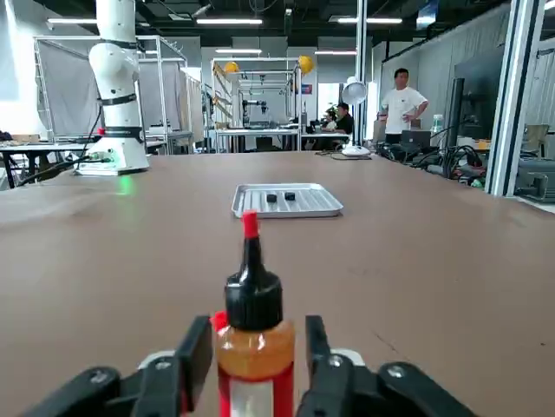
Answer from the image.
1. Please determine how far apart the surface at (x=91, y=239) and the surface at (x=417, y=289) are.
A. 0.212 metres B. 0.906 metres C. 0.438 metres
C.
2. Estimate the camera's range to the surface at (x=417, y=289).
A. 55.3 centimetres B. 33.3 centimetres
B.
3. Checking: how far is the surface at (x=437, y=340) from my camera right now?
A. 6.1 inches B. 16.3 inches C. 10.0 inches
C.
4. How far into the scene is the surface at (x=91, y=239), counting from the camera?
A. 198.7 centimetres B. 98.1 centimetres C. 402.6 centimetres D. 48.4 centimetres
D.
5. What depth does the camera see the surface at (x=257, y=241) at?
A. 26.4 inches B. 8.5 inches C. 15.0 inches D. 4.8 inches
D.
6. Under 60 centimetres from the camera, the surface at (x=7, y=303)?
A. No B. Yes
B.
